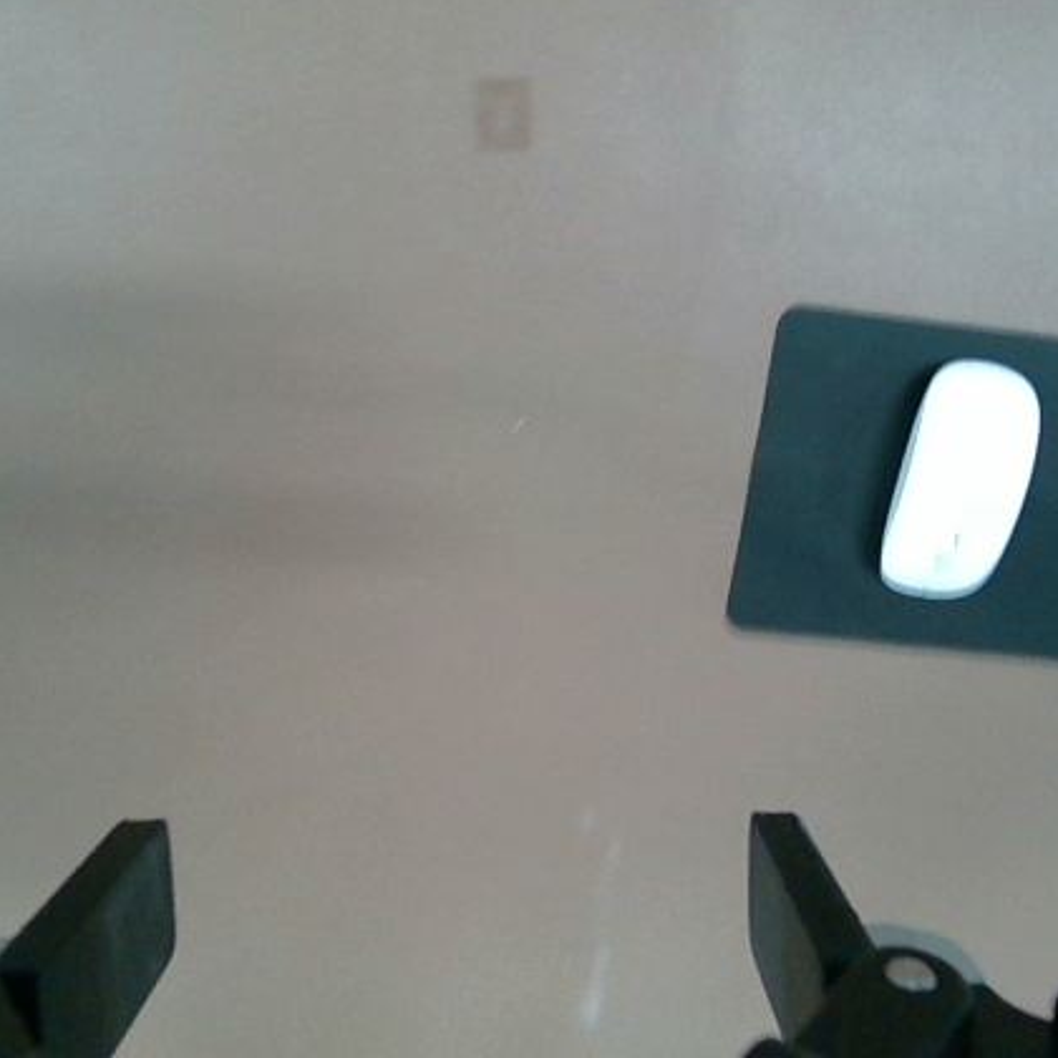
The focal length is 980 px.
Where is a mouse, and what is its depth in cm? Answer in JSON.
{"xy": [976, 434], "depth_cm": 44.2}
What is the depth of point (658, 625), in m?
0.485
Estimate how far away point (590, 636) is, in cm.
48.5
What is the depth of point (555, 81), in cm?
41.9
